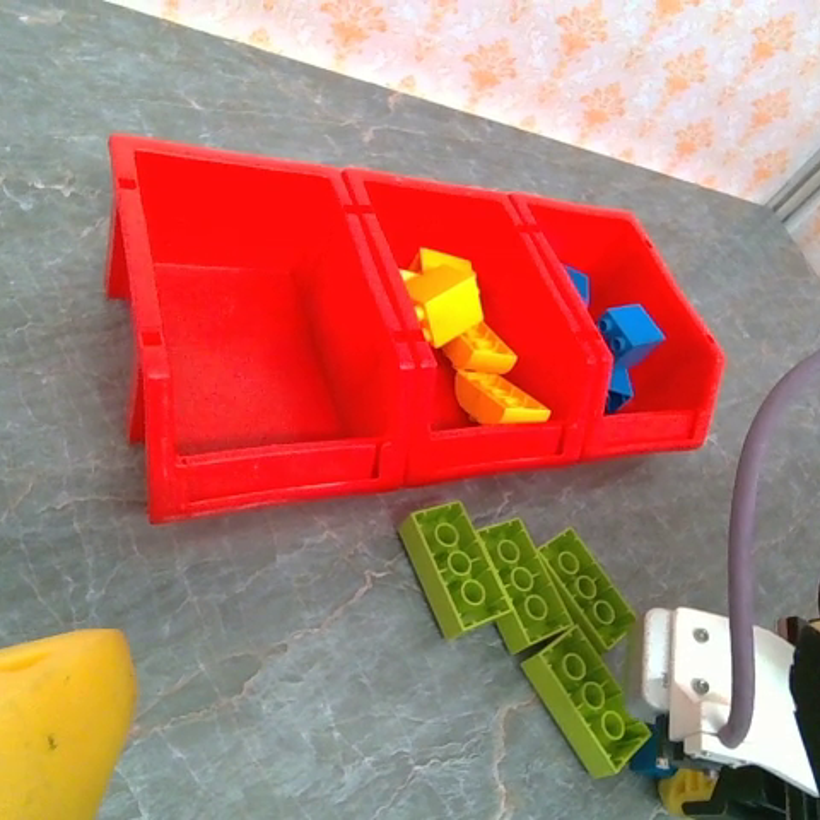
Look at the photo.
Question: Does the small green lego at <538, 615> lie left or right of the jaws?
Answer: right

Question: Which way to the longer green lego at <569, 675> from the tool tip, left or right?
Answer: right

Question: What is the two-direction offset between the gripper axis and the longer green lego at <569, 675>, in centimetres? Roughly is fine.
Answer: 6 right, then 19 down

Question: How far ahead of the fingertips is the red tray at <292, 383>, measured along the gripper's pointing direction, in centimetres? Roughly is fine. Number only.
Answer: 28

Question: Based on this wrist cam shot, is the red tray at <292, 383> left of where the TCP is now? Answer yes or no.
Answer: Yes

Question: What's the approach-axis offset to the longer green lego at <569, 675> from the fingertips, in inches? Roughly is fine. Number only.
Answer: 7

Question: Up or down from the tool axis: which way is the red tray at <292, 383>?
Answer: down

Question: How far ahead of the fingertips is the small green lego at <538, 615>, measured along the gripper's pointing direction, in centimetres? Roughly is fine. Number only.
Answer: 20

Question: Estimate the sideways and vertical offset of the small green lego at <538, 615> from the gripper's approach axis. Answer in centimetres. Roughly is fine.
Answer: 4 right, then 18 down

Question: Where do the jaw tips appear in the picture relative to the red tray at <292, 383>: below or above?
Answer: Below

